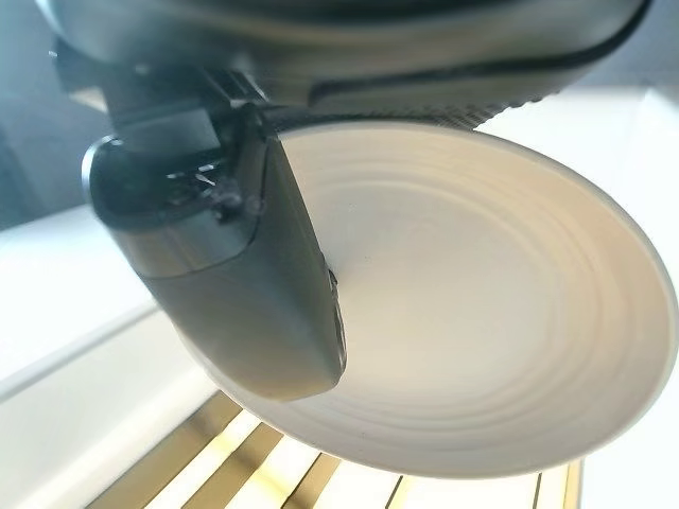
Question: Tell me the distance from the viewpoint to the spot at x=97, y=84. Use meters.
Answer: 0.045

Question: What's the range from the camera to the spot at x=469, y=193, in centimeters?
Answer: 10.8

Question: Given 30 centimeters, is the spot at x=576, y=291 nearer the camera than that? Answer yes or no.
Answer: yes

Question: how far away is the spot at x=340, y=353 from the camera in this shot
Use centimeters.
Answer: 9.3

